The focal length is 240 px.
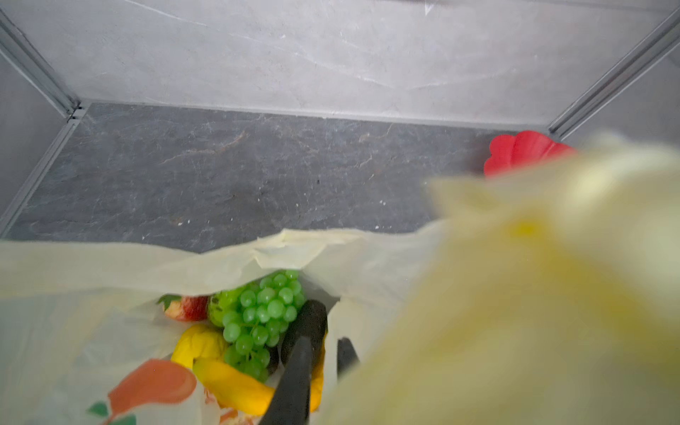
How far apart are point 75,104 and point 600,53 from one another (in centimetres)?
112.9

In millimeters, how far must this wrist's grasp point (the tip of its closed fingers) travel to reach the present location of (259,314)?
212

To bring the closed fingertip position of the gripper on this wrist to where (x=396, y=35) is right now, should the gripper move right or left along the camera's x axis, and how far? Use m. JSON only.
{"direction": "right", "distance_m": 0.135}

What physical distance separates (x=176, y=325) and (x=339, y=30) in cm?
51.9

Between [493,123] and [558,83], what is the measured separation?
0.13 metres

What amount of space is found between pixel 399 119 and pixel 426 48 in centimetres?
14.3

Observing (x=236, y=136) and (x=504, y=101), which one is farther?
(x=504, y=101)

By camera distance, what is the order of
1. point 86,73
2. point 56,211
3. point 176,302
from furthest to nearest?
point 86,73
point 56,211
point 176,302

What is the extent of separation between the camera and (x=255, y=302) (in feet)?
0.98

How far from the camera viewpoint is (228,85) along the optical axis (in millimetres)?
527

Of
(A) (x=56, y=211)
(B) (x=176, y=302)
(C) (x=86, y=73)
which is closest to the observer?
(B) (x=176, y=302)

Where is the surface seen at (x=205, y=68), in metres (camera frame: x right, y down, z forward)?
(-0.250, -0.282, 0.496)

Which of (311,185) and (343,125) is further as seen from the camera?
(343,125)

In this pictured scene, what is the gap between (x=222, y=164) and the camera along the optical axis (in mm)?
478

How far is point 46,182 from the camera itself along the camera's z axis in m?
0.44

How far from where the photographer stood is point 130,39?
0.45 meters

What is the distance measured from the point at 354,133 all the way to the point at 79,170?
0.55 m

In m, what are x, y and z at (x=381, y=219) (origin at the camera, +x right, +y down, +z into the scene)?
(0.106, 0.012, 0.449)

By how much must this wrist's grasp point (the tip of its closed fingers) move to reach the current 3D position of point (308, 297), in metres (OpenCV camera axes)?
(-0.023, 0.065, 0.252)

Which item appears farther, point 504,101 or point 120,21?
point 504,101

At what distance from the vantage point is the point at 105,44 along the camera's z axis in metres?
0.46

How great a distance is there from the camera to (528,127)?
2.001 ft

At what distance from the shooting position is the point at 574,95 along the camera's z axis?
0.56 metres

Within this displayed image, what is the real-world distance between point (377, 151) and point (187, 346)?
46.0cm

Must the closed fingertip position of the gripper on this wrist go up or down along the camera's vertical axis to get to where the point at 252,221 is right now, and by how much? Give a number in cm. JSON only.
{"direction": "up", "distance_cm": 3.5}

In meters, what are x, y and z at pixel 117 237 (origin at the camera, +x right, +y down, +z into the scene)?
(-0.349, 0.038, 0.399)

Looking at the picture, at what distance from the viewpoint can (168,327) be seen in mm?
309
